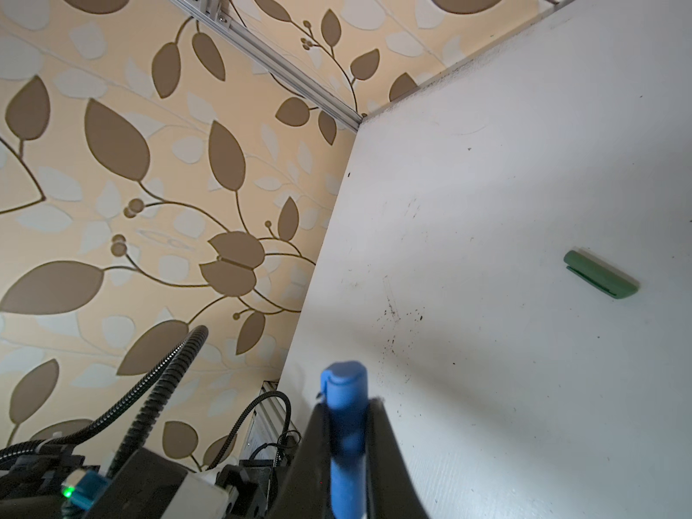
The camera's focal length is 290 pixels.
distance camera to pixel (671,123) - 25.5cm
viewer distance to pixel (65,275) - 56.5cm
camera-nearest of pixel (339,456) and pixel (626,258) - pixel (339,456)
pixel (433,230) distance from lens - 45.4cm
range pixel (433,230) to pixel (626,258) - 23.2cm
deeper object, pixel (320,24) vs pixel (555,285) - pixel (320,24)
